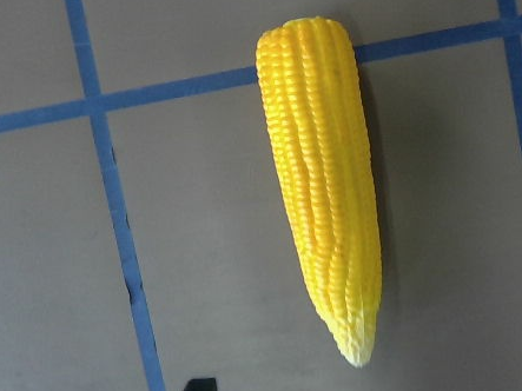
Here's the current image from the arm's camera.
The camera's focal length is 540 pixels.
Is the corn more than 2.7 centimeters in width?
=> yes
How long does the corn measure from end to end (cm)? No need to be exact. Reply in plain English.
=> Approximately 18 centimeters.
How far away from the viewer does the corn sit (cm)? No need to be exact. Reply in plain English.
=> Approximately 27 centimeters.
